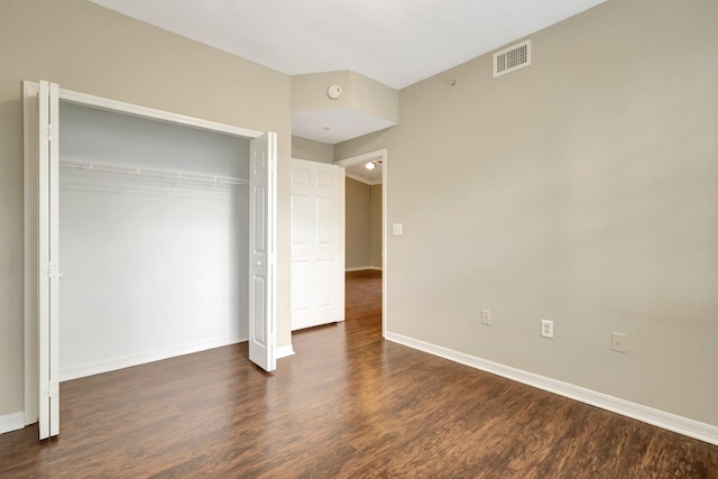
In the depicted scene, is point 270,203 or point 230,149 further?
point 230,149

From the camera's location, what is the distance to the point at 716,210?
1952 mm

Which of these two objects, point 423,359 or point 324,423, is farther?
point 423,359

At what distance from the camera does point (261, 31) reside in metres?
2.70

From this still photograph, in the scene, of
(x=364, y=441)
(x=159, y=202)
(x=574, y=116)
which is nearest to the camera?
(x=364, y=441)

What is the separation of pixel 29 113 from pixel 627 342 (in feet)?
13.9

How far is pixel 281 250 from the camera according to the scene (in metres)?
3.39

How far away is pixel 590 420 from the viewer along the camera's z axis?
7.28ft

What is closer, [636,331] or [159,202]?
[636,331]

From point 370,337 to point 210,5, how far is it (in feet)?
11.6

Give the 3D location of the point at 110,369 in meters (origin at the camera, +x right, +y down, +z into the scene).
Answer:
(-2.25, 1.18, 2.99)

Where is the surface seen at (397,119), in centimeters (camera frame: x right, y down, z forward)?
(44, -138, 379)

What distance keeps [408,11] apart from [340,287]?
3338 mm

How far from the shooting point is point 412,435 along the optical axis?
6.71 ft

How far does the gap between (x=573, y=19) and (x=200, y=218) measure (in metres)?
3.78

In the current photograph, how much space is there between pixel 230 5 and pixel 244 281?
2.69 metres

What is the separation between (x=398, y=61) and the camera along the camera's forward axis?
3166 mm

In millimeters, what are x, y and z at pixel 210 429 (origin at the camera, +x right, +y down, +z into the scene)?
(-953, 1215, 2119)

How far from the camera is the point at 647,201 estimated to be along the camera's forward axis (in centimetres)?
218

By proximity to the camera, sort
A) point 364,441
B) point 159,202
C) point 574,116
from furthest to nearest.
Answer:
point 159,202
point 574,116
point 364,441

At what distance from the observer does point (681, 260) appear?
2.07 metres

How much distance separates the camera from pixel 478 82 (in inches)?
121

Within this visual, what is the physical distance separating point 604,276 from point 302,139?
143 inches
